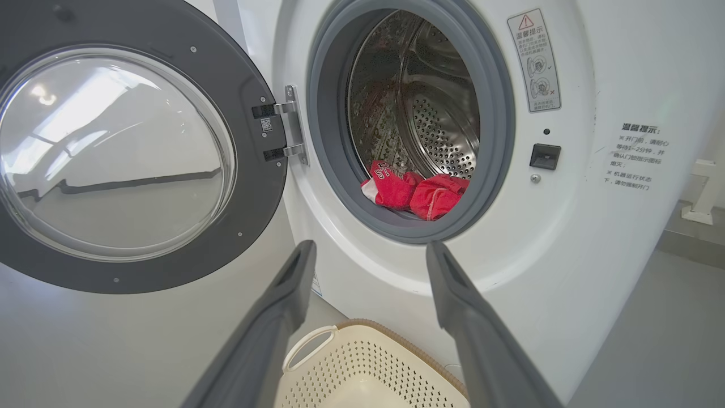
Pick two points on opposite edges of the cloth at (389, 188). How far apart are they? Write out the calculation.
Actual size: about 6.7 cm
Edges: (383, 206), (396, 171)
Size in the image = sqrt((396 - 383)^2 + (206 - 171)^2) = 37 px
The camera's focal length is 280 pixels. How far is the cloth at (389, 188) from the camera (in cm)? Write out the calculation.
Distance = focal length * actual size / size in the image = 280 * 6.7 / 37 = 50.7 cm
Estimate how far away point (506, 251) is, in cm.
30.7
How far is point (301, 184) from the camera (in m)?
0.548
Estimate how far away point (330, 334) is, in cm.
47.5
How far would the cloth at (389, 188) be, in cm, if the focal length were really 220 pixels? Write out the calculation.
Distance = focal length * actual size / size in the image = 220 * 6.7 / 37 = 39.8 cm
